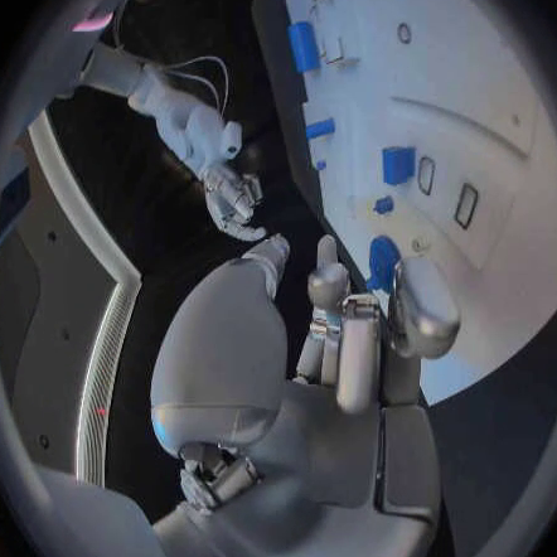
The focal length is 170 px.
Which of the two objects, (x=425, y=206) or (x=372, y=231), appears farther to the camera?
(x=372, y=231)

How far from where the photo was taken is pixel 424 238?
0.12 metres

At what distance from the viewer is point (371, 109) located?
0.12 meters

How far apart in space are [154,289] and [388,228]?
1.62 m

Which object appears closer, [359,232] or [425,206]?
[425,206]

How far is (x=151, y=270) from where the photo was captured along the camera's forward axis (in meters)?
1.49

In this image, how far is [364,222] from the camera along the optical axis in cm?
23.1

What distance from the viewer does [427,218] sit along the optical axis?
0.10m

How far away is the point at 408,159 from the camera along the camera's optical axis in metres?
0.10

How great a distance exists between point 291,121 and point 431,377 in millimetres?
518

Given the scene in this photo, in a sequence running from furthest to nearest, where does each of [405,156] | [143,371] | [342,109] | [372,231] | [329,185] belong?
[143,371], [329,185], [372,231], [342,109], [405,156]

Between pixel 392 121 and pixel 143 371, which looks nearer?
pixel 392 121

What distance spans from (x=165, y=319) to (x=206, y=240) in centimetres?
57.8

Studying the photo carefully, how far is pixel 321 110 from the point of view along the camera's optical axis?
0.21 meters

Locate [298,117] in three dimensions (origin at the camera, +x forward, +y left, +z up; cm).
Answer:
(33.4, -4.1, 30.3)

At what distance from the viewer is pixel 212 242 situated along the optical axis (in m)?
1.27

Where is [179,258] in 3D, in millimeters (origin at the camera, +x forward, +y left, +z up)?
(1351, 864, 139)

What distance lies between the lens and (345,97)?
145mm

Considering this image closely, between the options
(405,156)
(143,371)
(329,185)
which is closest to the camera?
(405,156)

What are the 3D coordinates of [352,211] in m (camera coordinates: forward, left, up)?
(0.261, -0.122, 0.092)

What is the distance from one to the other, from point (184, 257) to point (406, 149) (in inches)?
59.79

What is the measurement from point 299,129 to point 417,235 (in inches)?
14.16

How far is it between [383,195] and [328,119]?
123 mm
